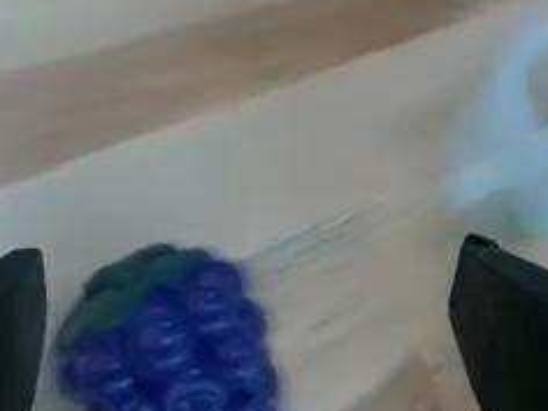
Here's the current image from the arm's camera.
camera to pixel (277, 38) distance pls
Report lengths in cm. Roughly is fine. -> Around 24 cm.
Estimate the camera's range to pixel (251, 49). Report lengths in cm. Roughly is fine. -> It's roughly 24 cm from the lens.
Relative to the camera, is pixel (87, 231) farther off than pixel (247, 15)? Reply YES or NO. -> NO
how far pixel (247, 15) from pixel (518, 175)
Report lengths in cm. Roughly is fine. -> Looks like 9 cm.
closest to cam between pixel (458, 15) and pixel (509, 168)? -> I'd say pixel (509, 168).
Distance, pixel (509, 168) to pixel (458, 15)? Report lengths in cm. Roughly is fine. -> Approximately 9 cm.
